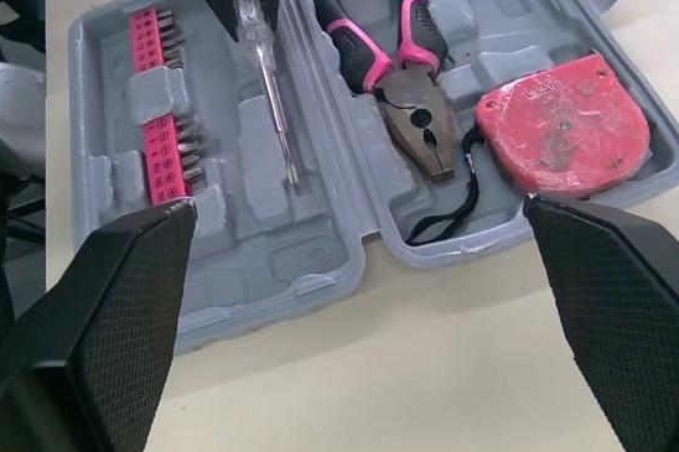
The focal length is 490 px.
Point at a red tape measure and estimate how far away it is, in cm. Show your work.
Location: (561, 126)
Endpoints: (498, 163), (634, 101)
Size in the image = sqrt((634 - 498)^2 + (163 - 101)^2) = 149 px
Real size ≈ 5.7 cm
Depth = focal length * real size / size in the image = 490 * 5.7 / 149 = 18.7 cm
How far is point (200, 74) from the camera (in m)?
0.256
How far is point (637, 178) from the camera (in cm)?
18.4
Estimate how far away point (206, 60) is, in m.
0.260
